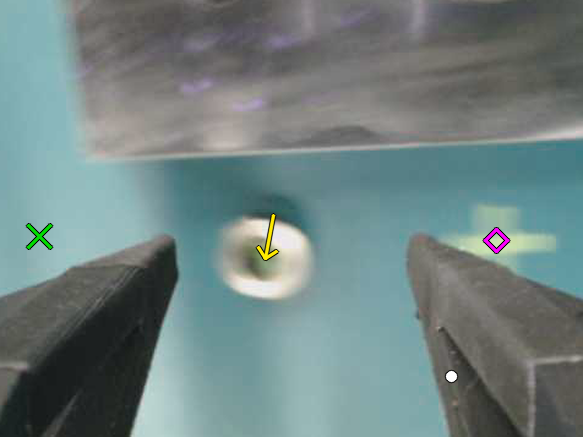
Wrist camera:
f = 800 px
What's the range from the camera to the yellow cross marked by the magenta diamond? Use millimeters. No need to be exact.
245
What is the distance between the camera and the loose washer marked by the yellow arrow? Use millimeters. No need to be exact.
250
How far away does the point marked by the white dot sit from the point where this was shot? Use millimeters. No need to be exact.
128
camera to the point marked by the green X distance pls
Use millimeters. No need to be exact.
256
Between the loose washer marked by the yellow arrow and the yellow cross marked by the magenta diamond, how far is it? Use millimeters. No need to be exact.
72
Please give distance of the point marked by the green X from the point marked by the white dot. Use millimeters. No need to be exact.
168
